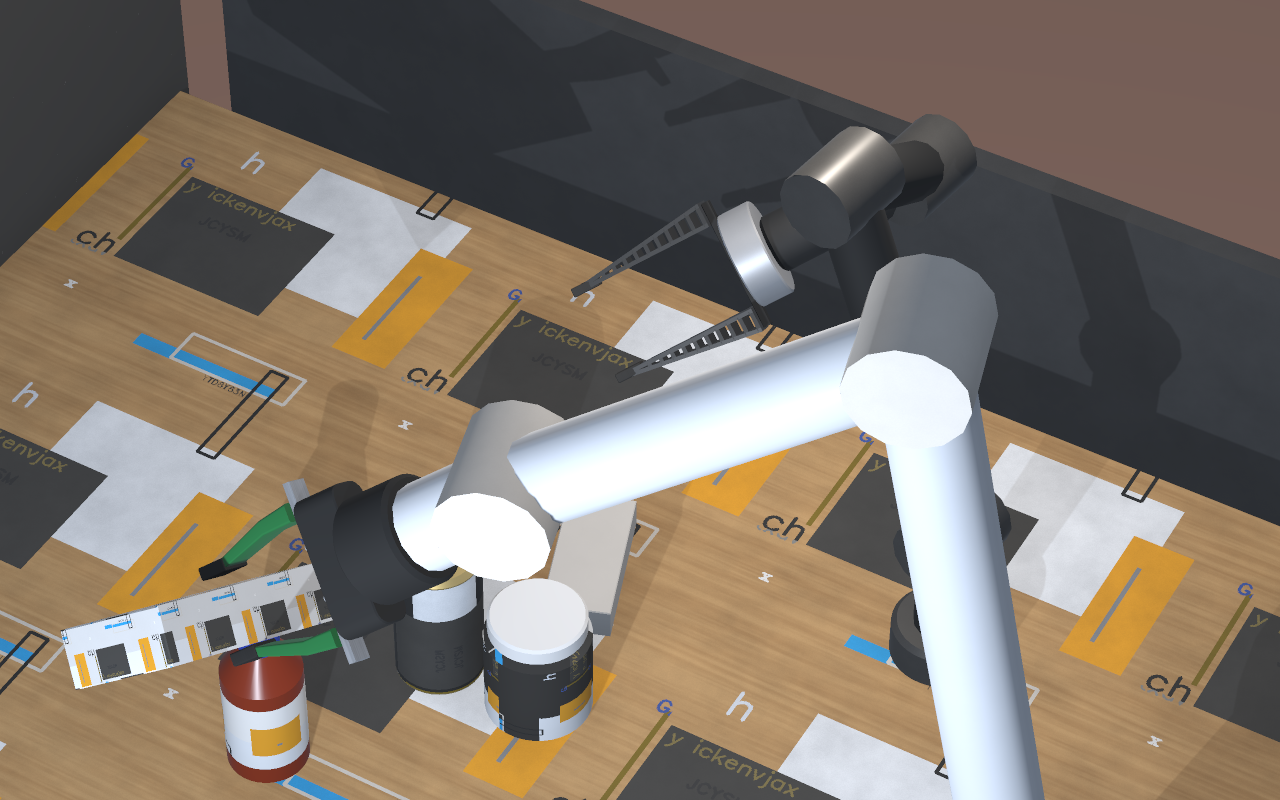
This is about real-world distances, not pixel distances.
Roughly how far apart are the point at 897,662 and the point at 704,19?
5.709 feet

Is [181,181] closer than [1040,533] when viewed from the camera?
No

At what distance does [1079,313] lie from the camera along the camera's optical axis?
9.966 feet

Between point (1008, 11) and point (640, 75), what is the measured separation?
1406mm

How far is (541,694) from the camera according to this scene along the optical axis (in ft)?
8.955

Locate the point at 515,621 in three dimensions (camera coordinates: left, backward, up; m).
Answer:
(0.089, -2.723, -0.157)

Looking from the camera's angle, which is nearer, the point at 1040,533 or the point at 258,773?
the point at 258,773

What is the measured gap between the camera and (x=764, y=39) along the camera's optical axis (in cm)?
441.0

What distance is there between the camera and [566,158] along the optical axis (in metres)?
3.234

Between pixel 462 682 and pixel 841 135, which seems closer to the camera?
pixel 841 135

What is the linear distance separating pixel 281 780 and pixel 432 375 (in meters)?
0.426

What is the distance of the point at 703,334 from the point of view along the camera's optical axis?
286.0cm

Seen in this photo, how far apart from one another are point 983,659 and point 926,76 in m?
2.139

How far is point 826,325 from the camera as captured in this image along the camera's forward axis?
125.93 inches

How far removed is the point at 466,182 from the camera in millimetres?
3320

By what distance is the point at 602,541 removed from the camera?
2.879 m

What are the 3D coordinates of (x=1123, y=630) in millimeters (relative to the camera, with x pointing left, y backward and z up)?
(-360, -2855, -172)
